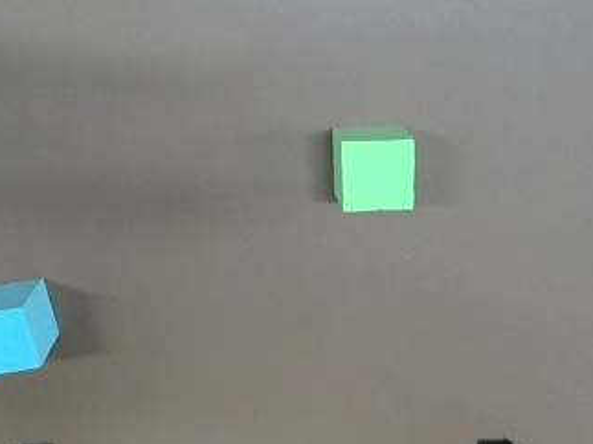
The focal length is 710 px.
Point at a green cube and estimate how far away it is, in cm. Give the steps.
Position in the image: (371, 156)
Edges: (373, 127), (373, 210)
Size in the image = 210 - 127 = 83 px
Actual size ~ 6.9 cm
Distance = focal length * actual size / size in the image = 710 * 6.9 / 83 = 59.0 cm
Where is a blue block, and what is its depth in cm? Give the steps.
Position in the image: (8, 327)
Edges: (0, 285), (14, 371)
Size in the image = sqrt((14 - 0)**2 + (371 - 285)**2) = 87 px
Actual size ~ 7.9 cm
Distance = focal length * actual size / size in the image = 710 * 7.9 / 87 = 64.5 cm
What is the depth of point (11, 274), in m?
0.644
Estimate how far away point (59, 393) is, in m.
0.681
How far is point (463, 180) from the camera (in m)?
0.638
